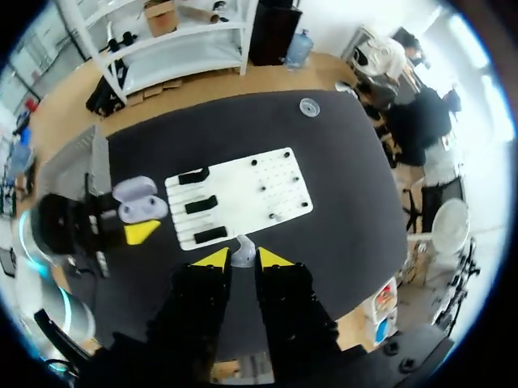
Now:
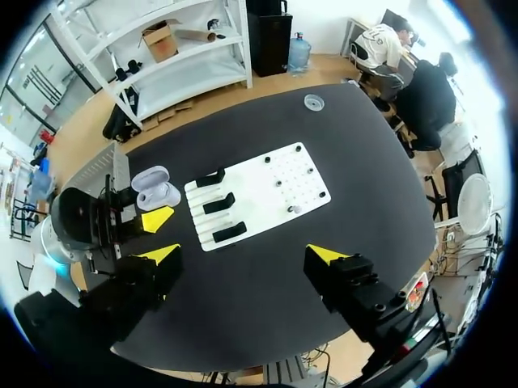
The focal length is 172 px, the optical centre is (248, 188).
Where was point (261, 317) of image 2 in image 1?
[235, 315]
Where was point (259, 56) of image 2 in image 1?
[258, 45]
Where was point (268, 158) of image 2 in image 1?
[255, 161]
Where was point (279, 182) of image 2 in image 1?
[264, 187]
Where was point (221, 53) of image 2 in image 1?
[220, 36]
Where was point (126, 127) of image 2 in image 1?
[110, 100]
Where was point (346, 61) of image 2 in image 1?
[345, 65]
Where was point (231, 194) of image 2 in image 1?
[214, 197]
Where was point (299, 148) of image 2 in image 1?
[287, 154]
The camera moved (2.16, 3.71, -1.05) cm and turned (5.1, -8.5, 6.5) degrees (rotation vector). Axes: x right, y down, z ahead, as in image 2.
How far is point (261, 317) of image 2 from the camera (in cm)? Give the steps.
Same point in image 1: (235, 315)
Lens distortion: too large to triangulate
Depth ≈ 28.8 cm
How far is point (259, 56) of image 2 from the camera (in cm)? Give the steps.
Same point in image 1: (258, 45)
Lens distortion: too large to triangulate
Depth ≈ 124.3 cm
